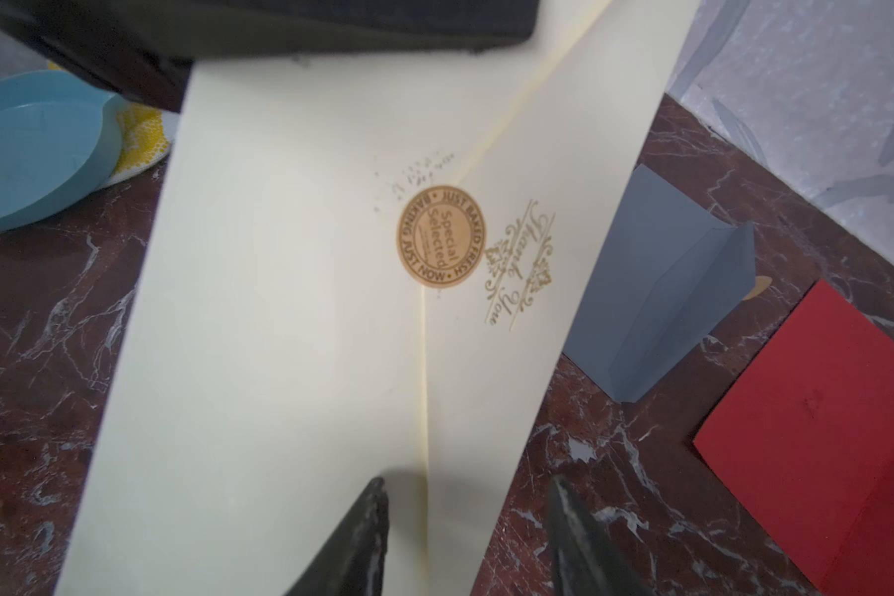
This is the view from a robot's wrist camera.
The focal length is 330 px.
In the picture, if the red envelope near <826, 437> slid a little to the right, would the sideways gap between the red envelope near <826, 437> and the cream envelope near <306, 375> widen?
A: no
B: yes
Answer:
B
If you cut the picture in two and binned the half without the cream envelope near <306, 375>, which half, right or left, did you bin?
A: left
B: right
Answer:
B
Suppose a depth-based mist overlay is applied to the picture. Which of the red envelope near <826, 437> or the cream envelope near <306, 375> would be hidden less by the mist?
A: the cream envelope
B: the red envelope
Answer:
A
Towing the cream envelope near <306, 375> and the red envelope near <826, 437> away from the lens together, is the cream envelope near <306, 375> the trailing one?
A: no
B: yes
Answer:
B
